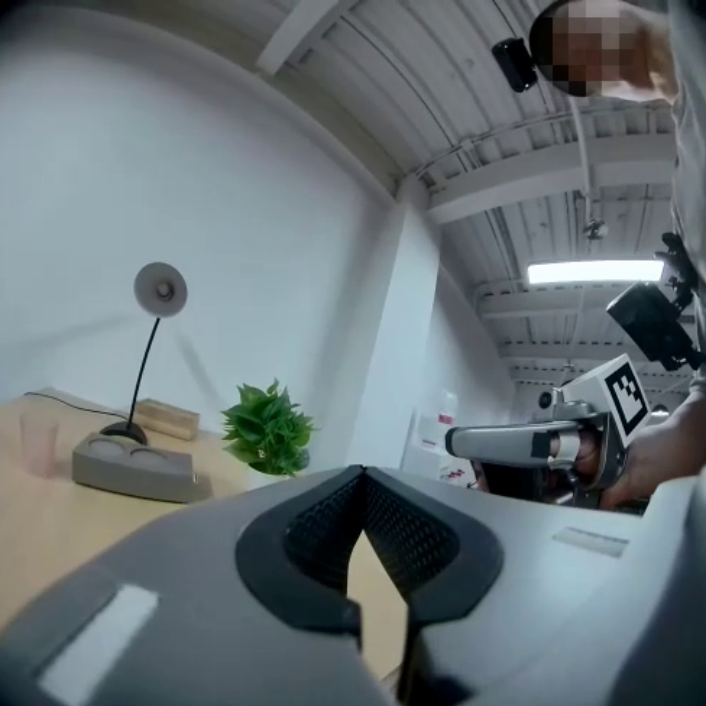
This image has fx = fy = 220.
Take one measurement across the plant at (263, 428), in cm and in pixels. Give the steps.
Real size ≈ 18.4 cm
Edges: (225, 431), (311, 426)
Size in the image = √((311 - 225)² + (431 - 426)²) = 86 px
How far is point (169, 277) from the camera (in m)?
0.418
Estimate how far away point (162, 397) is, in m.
0.684
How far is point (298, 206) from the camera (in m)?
1.017
